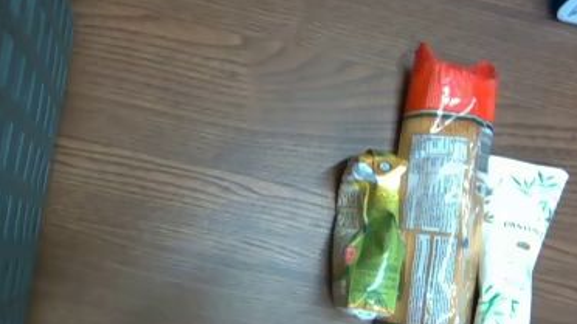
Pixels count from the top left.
- the packet at pixel (368,247) max extent: 12.9 centimetres
- the packet at pixel (368,247) width (real): 5.2 centimetres
